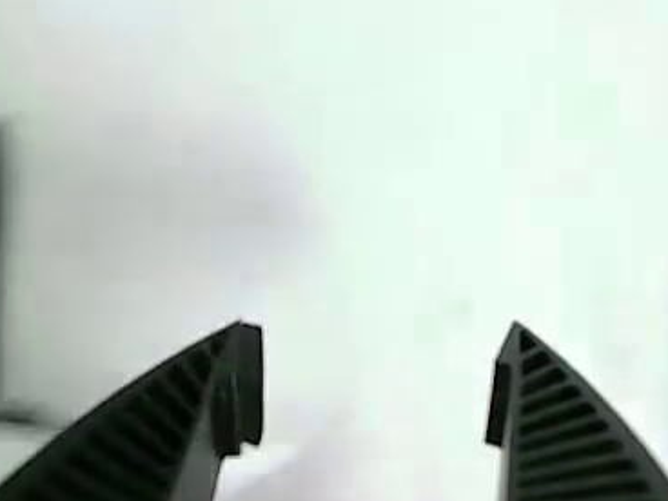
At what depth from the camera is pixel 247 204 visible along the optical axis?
0.640ft

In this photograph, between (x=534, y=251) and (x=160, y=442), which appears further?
(x=534, y=251)

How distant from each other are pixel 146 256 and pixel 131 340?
0.022 m

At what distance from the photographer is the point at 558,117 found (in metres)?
0.179

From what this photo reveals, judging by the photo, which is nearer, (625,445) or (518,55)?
(625,445)

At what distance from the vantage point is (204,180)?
196mm

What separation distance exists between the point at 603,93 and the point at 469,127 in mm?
29

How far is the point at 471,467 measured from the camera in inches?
7.65

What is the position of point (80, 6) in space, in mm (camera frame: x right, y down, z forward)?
(-62, -60, 196)

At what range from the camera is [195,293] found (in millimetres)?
201

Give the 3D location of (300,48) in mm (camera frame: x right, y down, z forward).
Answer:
(-8, -47, 187)

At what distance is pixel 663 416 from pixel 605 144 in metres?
0.061

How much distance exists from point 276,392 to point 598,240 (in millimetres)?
83

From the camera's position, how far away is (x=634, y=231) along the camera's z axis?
179mm

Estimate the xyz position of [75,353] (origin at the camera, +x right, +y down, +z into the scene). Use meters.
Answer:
(-0.067, 0.026, 0.210)

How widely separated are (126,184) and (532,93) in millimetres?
99

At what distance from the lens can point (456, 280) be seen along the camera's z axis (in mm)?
188

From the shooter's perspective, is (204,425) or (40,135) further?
(40,135)

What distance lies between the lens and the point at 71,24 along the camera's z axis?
197 mm

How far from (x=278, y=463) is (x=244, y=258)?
5.2cm

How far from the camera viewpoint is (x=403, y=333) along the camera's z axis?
19.2 cm
